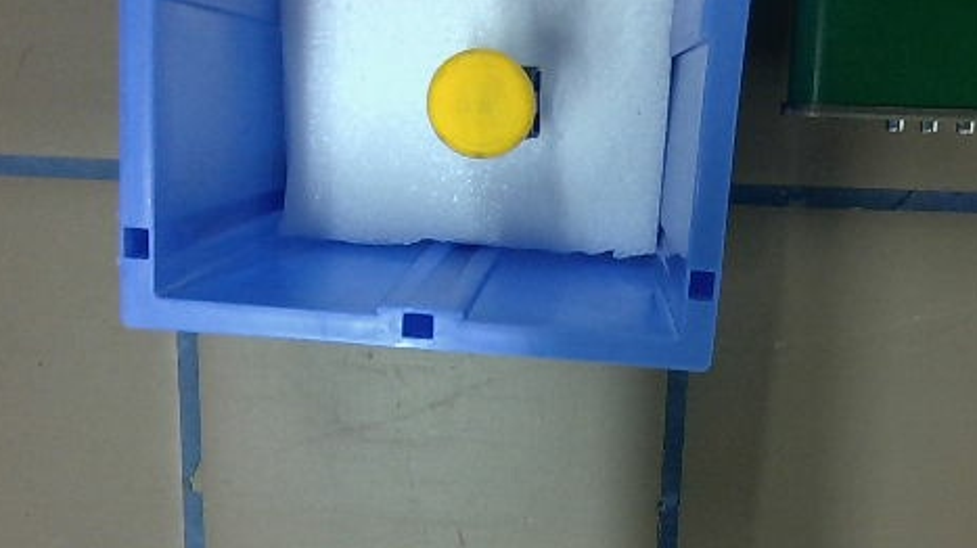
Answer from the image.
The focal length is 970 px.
depth of the yellow button located at (484, 99)	340 millimeters
grip width for the yellow button located at (484, 99)	37 millimeters
